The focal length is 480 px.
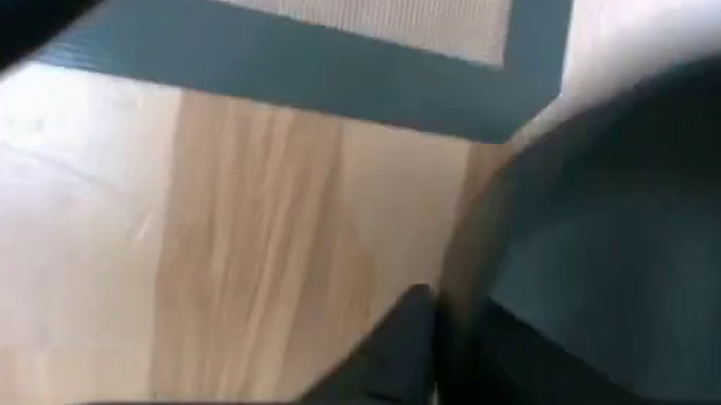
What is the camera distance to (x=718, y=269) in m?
0.126

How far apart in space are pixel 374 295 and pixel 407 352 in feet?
0.318

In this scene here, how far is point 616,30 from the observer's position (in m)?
0.190

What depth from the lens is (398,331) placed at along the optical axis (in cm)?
7.8

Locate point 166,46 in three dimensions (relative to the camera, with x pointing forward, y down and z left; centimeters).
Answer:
(14.4, -4.4, 5.5)

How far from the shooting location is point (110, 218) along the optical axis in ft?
0.465

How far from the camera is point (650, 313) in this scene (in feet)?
0.412

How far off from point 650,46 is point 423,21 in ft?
0.347

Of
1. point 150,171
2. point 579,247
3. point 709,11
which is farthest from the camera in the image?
point 709,11

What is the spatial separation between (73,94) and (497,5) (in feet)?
0.457

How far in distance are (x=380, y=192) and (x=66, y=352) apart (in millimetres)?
104

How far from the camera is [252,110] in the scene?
0.497 ft

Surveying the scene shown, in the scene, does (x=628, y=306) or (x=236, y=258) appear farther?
(x=236, y=258)

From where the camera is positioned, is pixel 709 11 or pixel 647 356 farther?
pixel 709 11

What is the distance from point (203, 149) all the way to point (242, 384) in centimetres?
7.5

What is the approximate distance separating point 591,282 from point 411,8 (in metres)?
0.106

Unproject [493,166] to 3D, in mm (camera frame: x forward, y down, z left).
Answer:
(177, -13, -50)

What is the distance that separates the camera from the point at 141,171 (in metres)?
0.144

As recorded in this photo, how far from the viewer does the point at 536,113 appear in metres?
0.182

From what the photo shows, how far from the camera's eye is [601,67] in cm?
18.9

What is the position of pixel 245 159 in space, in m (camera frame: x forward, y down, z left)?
(0.152, -0.013, 0.035)

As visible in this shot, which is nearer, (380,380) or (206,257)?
(380,380)

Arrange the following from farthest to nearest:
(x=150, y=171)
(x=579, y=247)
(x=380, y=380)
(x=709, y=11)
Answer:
(x=709, y=11) → (x=150, y=171) → (x=579, y=247) → (x=380, y=380)
